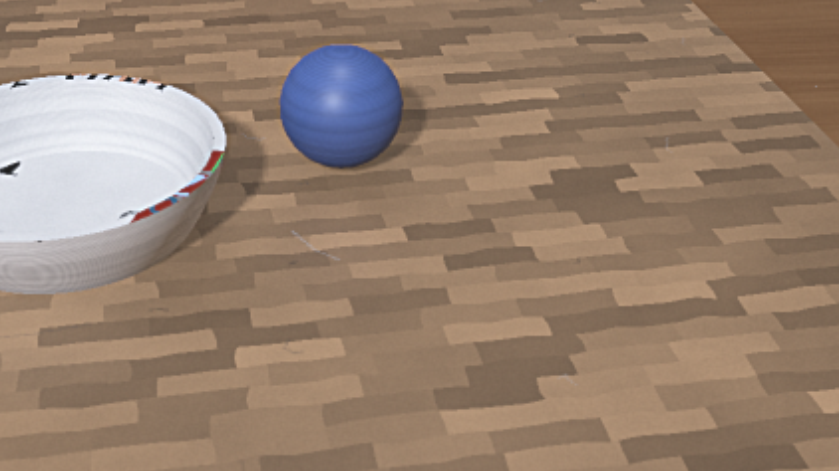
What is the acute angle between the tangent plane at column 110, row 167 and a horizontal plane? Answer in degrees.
Approx. 0°.
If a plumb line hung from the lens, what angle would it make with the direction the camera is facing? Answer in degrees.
Approx. 56°.
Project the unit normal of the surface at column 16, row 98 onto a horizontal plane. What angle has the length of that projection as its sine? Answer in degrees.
Approx. 74°.
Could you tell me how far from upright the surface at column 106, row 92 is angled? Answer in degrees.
Approx. 15°.
